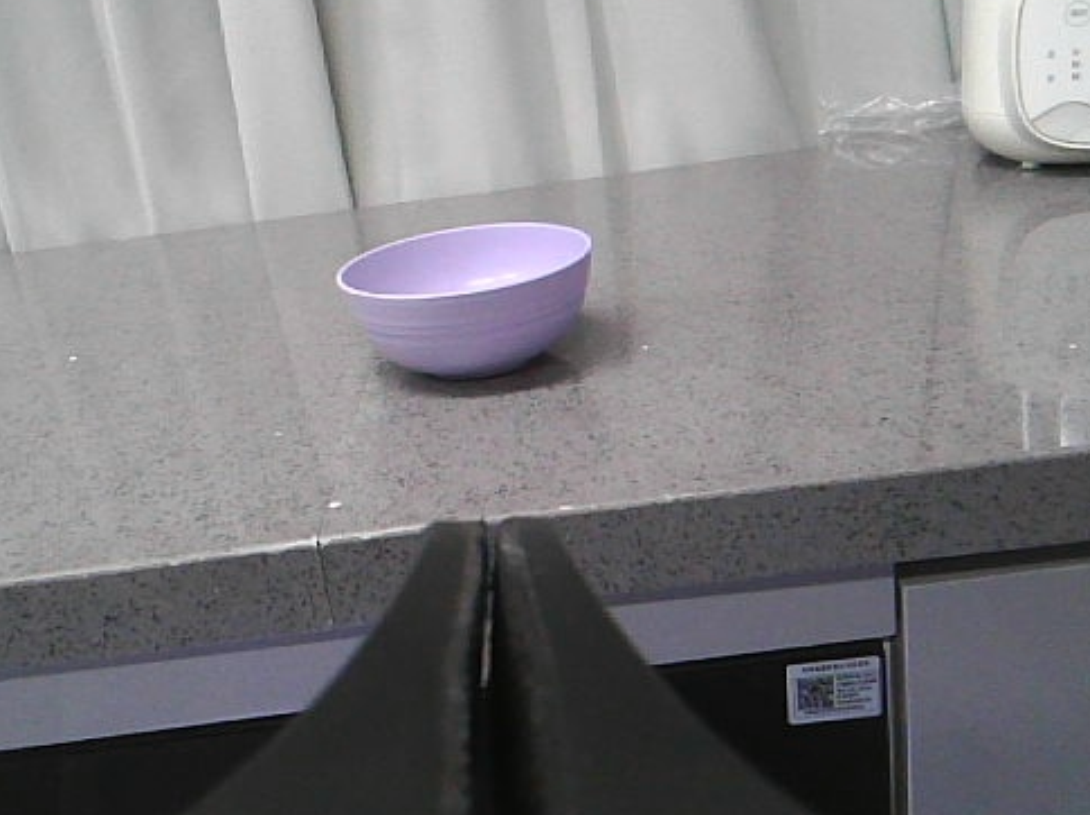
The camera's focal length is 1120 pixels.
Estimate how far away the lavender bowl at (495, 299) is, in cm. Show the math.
Real size ≈ 11.5 cm
Edge pixels: (349, 299), (583, 299)
Size in pixels = 583 − 349 = 234 px
Distance from the camera = focal length × real size / size in pixels = 1120 × 11.5 / 234 = 55.0 cm
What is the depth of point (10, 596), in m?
0.435
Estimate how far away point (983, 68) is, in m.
0.814
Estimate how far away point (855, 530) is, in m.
0.429
